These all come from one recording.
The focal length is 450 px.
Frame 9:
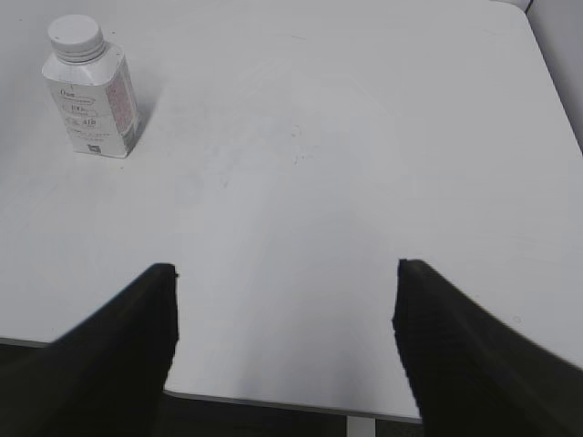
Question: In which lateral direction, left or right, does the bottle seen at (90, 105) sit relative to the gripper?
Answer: Left

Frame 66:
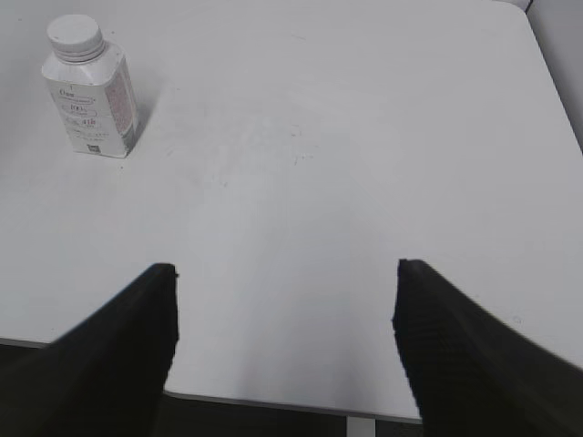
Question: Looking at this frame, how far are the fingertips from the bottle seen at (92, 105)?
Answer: 33.6 centimetres

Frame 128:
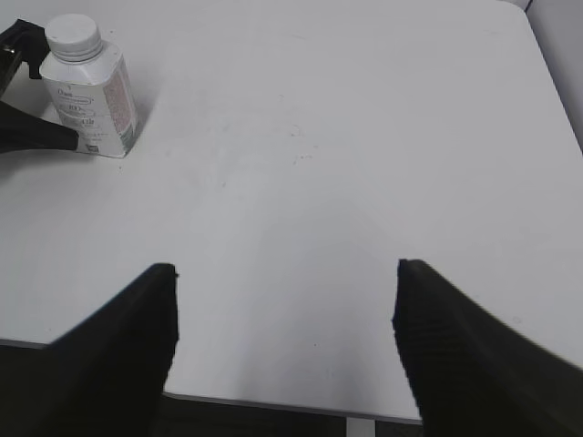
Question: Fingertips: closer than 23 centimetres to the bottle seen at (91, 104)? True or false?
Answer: False

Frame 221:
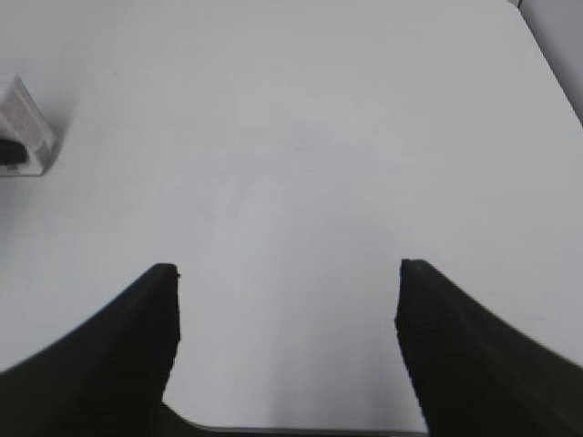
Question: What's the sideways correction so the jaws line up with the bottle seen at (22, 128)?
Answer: 24.5 centimetres left

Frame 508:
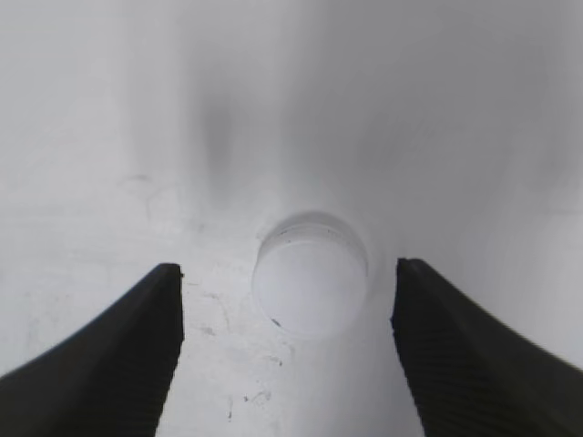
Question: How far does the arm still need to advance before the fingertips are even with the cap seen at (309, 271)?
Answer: 3.2 centimetres

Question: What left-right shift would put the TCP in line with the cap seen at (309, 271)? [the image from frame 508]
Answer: 0.8 centimetres right

